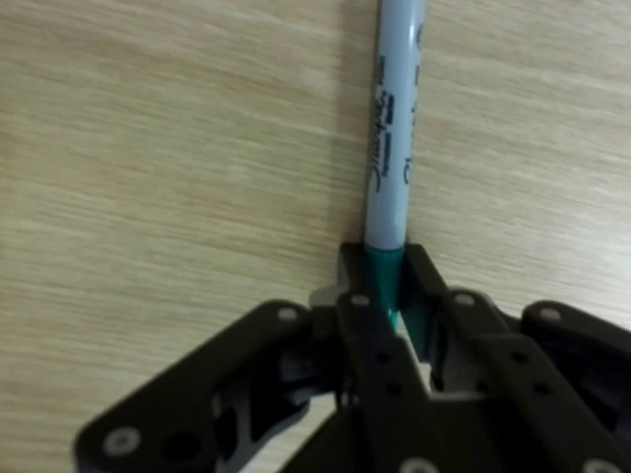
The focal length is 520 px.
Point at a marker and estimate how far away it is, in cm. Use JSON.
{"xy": [399, 33], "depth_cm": 13.5}
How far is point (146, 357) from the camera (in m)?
0.17
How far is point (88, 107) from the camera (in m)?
0.14
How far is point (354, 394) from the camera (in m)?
0.09
